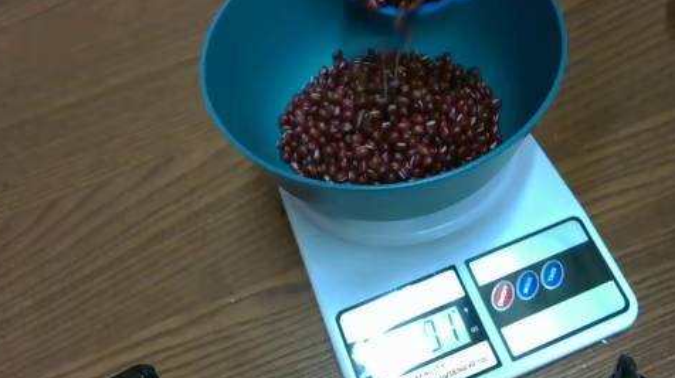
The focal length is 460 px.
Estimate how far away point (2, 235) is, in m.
0.300
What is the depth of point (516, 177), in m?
0.260
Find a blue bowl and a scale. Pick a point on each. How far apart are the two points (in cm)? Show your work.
Blue bowl: at (289, 19), depth ~ 26.0 cm
Scale: at (468, 292), depth ~ 23.7 cm
Gap in the image plane ~ 18.0 cm
Depth gap = 26.0 - 23.7 = 2.3 cm
Distance = sqrt(gap in the image plane**2 + depth gap**2) = sqrt(18.0**2 + 2.3**2) = 18.1 cm
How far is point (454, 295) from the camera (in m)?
0.236
